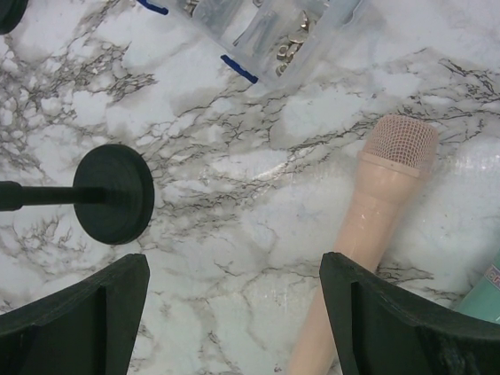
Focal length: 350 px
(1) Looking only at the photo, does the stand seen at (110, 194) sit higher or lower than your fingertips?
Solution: higher
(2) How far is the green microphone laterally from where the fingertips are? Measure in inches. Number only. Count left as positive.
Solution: -6.2
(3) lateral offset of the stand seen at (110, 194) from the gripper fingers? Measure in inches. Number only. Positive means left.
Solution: 5.4
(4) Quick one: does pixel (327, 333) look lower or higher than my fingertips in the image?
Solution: lower
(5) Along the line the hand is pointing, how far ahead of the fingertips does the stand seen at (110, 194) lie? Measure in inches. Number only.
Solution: 6.7
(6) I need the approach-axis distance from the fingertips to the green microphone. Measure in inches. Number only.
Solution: 0.5
